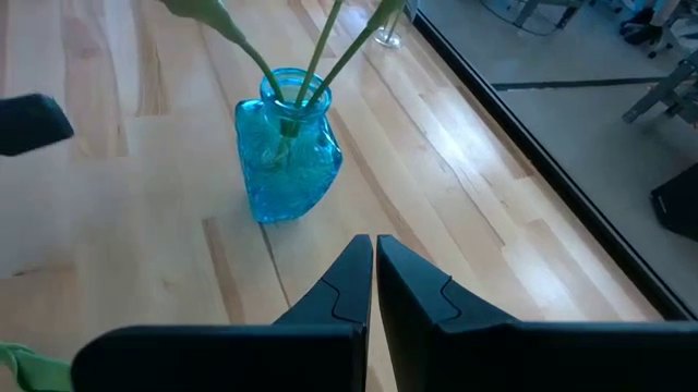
1. How far away does the blue vase located at (x=286, y=147) sit from the point where this was shot in millimeters? Answer in JSON.
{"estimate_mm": 242}
2. camera to the surface at (x=544, y=62) distance pls
Report lengths in millimeters. Answer in JSON.
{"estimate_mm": 2592}
3. Could you estimate how far the surface at (x=227, y=129) is from the camera in millimeters? Answer in JSON.
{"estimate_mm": 358}
4. Now find how far the surface at (x=132, y=44) is from the blue vase located at (x=286, y=147). Report lengths in millimeters. Answer in JSON.
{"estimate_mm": 284}
5. Would you say the surface at (x=132, y=44) or the surface at (x=184, y=293) is farther from the camera? Answer in JSON.
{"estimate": "surface at (x=132, y=44)"}
